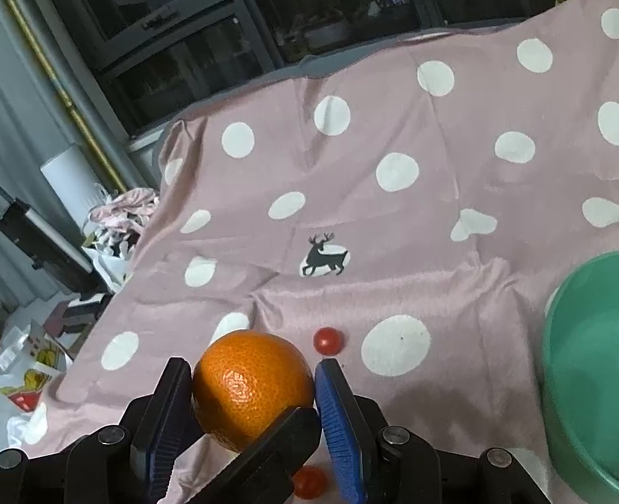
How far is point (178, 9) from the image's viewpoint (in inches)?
37.88

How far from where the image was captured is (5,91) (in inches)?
36.05

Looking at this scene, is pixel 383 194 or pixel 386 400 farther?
pixel 383 194

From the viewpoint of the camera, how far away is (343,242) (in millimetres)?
475

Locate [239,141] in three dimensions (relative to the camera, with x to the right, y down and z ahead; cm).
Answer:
(-12.8, -21.0, 64.6)

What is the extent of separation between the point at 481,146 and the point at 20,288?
227.3 cm

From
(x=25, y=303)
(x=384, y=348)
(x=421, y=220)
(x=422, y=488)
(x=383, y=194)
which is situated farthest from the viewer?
(x=25, y=303)

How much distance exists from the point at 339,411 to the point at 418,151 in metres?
0.500

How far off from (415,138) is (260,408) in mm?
517

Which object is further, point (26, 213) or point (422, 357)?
point (26, 213)

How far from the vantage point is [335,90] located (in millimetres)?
577

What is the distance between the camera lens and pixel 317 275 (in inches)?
17.36

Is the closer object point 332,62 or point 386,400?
point 386,400

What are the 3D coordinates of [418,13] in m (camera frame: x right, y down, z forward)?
(0.388, -0.778, 0.952)

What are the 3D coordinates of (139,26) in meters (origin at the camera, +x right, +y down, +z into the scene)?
(-0.567, -0.829, 0.995)

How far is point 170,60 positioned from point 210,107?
0.709m

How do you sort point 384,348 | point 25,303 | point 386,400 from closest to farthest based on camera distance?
point 386,400 < point 384,348 < point 25,303

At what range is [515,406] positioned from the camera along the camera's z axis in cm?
21.0

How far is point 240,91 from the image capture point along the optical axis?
2.045ft

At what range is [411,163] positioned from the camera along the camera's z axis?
1.688 ft

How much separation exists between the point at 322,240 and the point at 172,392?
41.1 cm

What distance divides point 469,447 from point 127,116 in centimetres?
150.4

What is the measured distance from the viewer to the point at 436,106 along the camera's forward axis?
524mm
